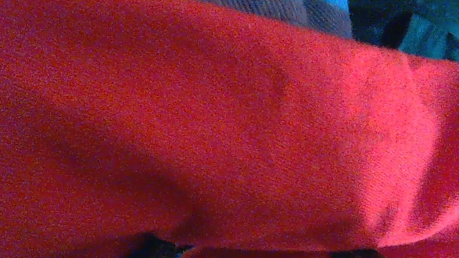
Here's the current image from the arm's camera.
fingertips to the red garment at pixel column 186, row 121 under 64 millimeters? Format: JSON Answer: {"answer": true}
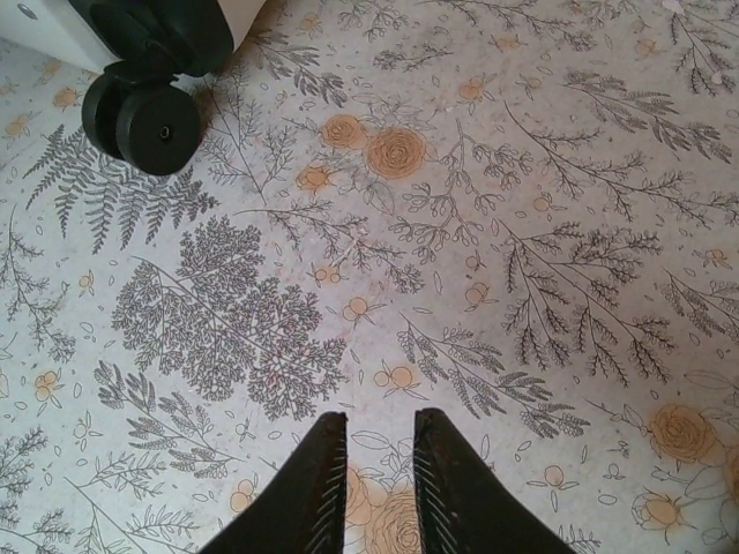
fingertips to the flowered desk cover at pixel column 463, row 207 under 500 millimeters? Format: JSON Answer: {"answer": true}
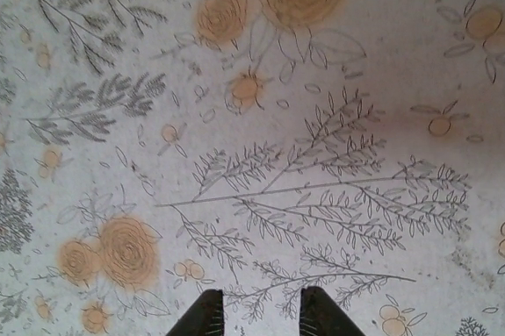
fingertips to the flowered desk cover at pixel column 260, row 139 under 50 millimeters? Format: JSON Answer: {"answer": false}
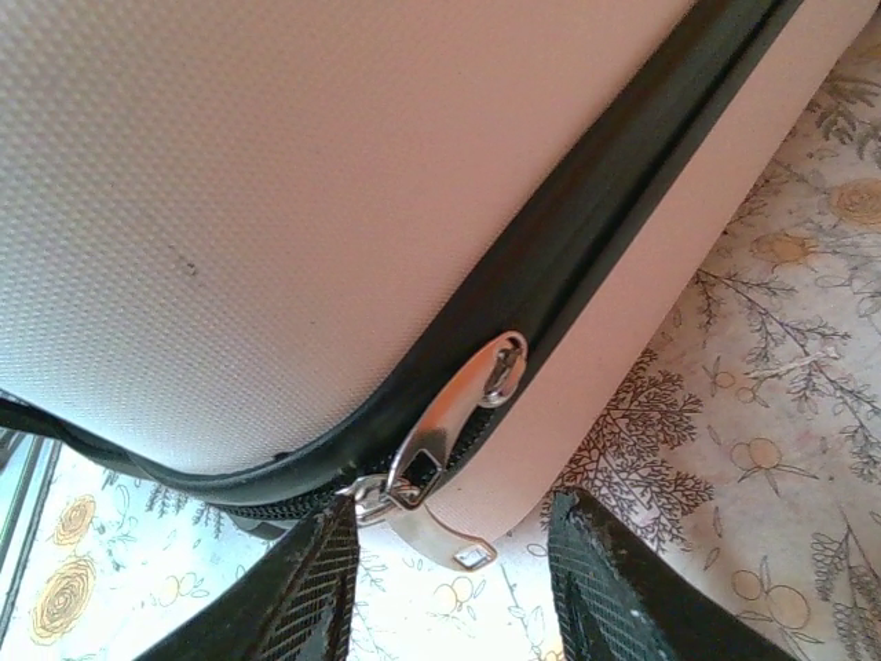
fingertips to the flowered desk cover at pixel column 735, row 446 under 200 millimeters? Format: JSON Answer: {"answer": true}
